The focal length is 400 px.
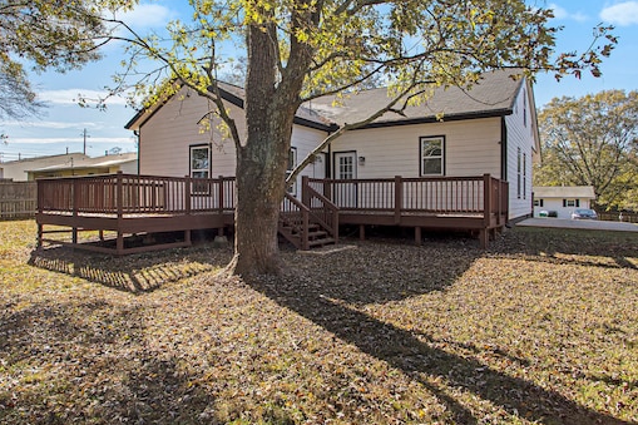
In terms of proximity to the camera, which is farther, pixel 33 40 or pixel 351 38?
pixel 33 40

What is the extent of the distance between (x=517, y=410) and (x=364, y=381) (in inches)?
41.8

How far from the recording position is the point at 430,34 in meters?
5.86

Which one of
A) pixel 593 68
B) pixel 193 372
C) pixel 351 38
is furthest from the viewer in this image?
pixel 351 38

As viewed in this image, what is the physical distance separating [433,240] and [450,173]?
91.1 inches

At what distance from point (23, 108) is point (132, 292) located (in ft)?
19.9

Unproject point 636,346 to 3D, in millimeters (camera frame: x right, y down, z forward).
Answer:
(2966, 1250, 3958)

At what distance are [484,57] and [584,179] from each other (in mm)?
47483

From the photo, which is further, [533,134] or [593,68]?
[533,134]

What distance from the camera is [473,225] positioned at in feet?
32.2

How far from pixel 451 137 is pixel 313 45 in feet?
25.6

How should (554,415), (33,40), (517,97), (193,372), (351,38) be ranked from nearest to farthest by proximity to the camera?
1. (554,415)
2. (193,372)
3. (351,38)
4. (33,40)
5. (517,97)

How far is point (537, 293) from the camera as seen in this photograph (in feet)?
19.0

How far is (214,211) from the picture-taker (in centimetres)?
1047

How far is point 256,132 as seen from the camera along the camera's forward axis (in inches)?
240

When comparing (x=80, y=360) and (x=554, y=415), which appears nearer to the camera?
(x=554, y=415)

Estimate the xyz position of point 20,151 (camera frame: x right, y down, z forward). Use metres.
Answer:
(-45.01, -9.27, 58.94)

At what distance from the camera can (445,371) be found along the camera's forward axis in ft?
11.2

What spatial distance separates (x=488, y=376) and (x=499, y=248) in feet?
23.1

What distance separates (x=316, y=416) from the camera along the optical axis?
9.08 feet

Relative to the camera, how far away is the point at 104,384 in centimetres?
318

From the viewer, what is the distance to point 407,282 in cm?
642

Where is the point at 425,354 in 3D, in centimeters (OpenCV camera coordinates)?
(96, 128, 375)
